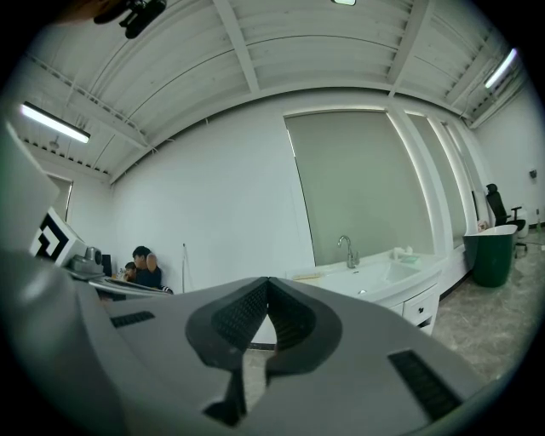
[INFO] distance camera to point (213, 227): 114.3 centimetres.
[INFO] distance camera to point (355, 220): 108.0 centimetres.
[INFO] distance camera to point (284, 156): 111.6 centimetres.
